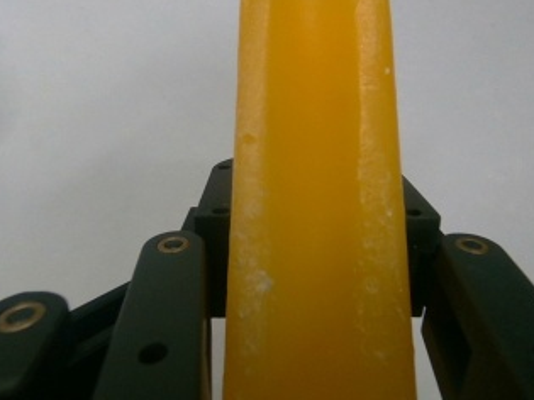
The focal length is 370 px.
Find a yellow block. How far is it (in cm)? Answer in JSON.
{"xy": [319, 339], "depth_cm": 6.6}
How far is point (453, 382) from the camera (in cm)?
7.0
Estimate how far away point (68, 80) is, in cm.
19.8
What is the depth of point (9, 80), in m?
0.196
